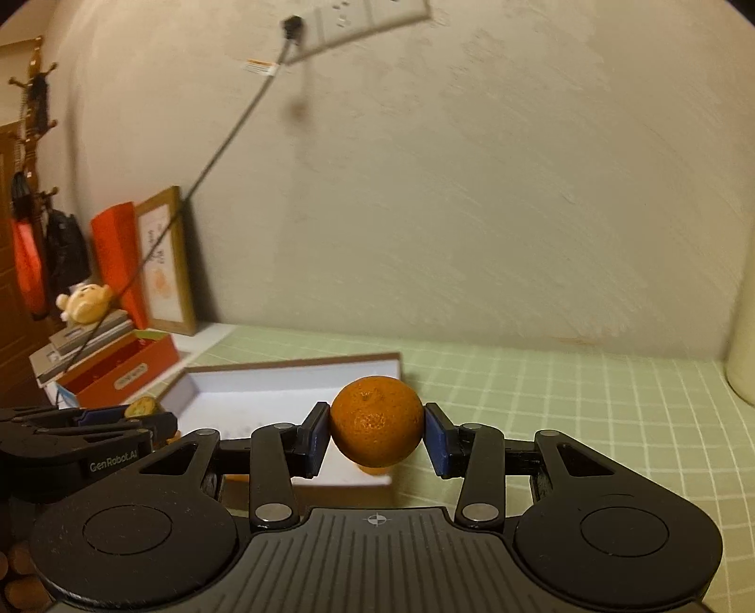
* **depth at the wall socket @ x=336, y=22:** 15 inches.
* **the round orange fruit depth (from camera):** 5 inches.
